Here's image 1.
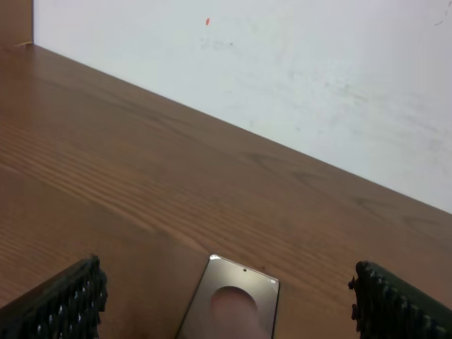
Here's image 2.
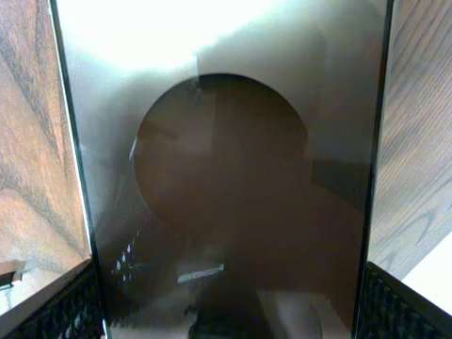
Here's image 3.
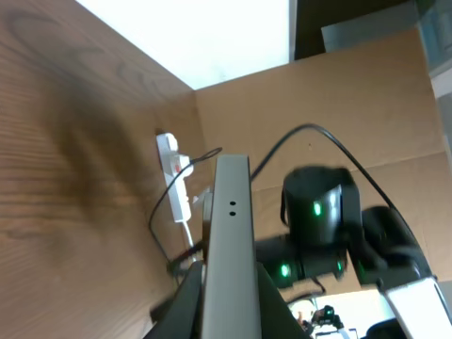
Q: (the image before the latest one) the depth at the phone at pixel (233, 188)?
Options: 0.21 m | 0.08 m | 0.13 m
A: 0.08 m
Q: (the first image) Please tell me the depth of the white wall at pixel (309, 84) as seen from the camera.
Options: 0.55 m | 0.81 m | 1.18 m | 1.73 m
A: 0.55 m
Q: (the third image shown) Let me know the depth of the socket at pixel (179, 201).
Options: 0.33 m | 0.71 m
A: 0.71 m
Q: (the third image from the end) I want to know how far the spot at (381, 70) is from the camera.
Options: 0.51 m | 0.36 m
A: 0.51 m
